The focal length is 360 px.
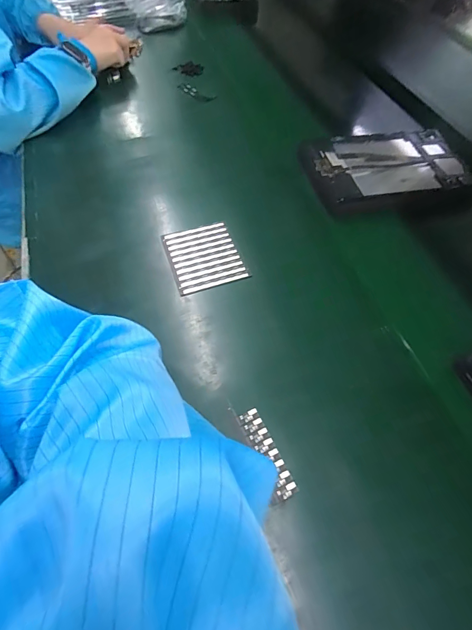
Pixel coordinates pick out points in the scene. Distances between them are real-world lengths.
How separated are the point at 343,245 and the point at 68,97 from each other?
0.494m

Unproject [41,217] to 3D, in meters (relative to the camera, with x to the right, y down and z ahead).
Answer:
(-0.262, -0.132, 0.475)

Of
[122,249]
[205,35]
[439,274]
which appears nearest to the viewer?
[122,249]

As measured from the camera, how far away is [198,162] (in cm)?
71.2

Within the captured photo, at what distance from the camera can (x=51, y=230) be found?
18.27 inches

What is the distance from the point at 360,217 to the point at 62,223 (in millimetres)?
406

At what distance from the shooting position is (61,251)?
44.2cm

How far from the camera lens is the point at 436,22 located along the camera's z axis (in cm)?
101.5

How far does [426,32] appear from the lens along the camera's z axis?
1.047 meters

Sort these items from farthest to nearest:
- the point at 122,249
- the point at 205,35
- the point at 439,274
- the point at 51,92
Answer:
the point at 205,35 → the point at 51,92 → the point at 439,274 → the point at 122,249

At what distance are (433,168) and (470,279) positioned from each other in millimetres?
182

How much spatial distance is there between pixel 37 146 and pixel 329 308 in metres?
0.521

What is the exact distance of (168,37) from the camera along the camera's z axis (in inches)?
32.52

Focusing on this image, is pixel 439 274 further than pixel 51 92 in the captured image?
No

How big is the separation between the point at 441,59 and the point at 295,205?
1.031m

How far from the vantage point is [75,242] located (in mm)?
454

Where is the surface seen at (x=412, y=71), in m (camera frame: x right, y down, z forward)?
(0.590, -0.815, 1.160)

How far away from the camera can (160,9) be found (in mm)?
782

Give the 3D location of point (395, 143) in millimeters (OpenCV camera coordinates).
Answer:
(257, -278, 565)

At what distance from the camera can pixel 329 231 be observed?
489mm

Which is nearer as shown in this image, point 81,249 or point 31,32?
point 81,249

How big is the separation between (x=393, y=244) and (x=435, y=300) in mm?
97

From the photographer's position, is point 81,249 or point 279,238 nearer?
point 81,249
